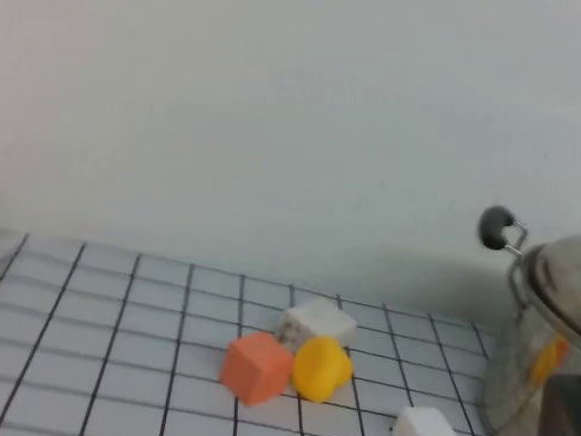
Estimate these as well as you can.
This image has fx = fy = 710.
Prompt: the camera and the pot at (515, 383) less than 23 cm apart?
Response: No

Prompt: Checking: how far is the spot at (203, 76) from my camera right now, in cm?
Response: 63.6 cm

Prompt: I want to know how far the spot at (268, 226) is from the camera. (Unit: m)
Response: 0.706 m

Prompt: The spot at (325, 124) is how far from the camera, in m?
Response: 0.664 m

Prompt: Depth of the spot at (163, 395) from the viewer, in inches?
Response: 20.3 in

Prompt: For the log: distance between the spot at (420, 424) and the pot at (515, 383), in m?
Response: 0.088 m

